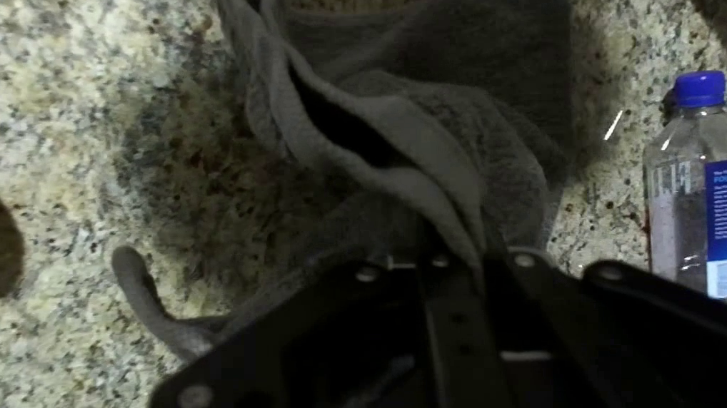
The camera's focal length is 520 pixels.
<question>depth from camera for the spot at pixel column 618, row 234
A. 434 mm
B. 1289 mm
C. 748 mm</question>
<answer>A. 434 mm</answer>
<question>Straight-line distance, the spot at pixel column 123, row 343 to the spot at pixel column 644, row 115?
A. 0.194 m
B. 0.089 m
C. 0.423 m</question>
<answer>C. 0.423 m</answer>
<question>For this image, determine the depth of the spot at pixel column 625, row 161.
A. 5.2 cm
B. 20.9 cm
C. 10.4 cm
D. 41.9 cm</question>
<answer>D. 41.9 cm</answer>
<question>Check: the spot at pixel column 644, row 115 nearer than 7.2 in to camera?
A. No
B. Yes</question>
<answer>A. No</answer>
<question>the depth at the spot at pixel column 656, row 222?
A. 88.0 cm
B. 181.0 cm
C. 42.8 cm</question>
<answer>C. 42.8 cm</answer>
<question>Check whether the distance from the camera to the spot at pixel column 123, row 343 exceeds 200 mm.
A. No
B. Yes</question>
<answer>B. Yes</answer>
